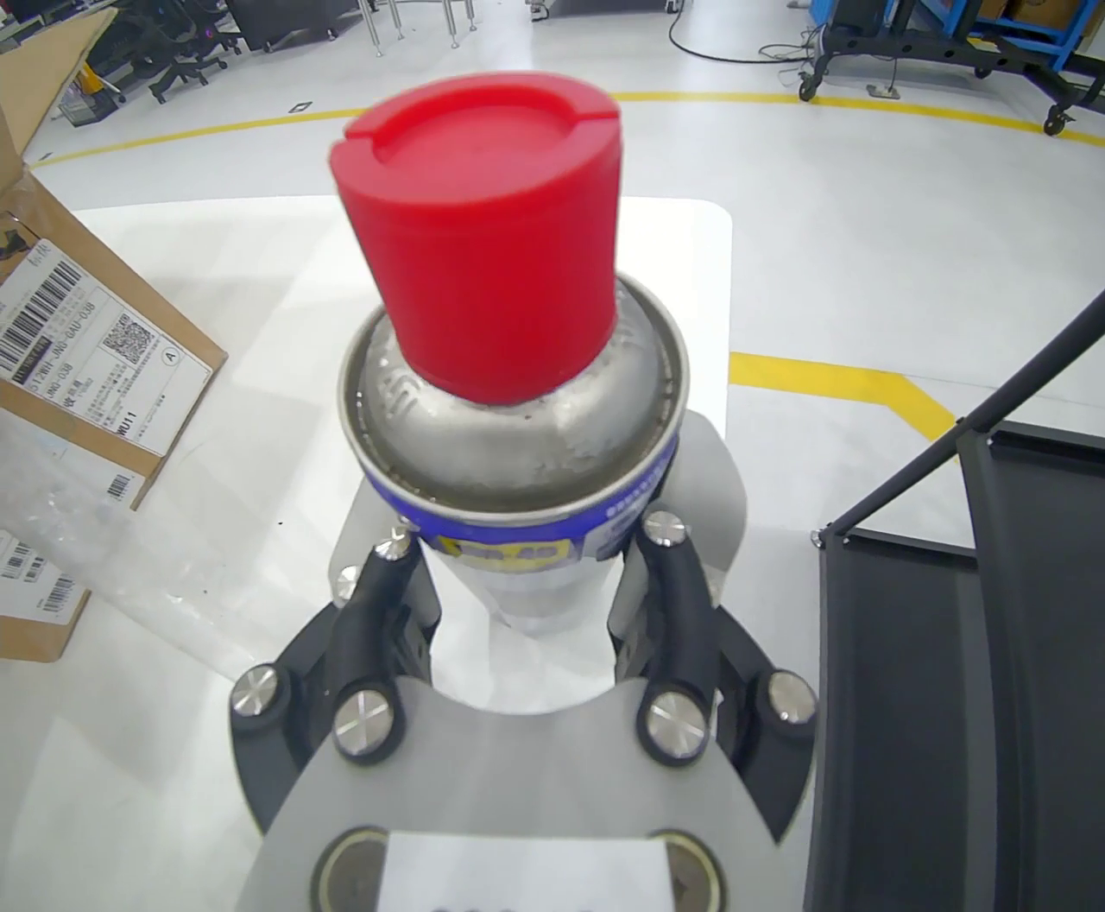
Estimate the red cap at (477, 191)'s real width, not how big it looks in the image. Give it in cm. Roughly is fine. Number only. 3
